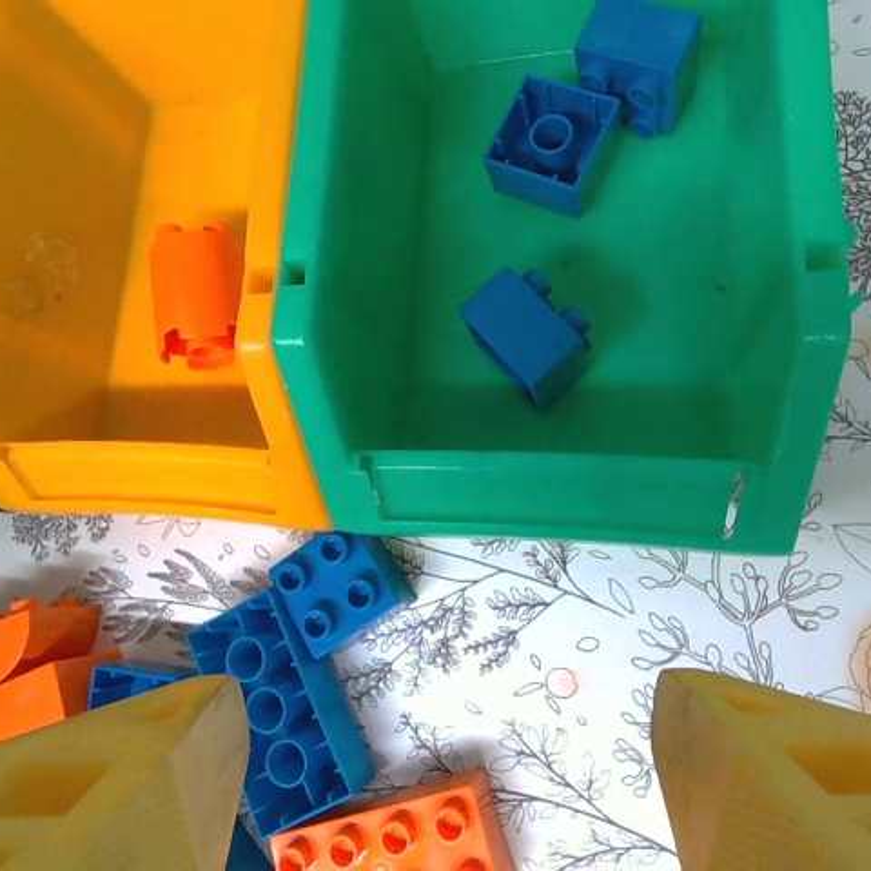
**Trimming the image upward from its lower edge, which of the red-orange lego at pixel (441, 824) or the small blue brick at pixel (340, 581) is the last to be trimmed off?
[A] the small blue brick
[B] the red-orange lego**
A

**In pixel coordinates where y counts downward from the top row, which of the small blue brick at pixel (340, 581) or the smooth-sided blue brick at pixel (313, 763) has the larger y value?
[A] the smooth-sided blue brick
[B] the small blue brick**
A

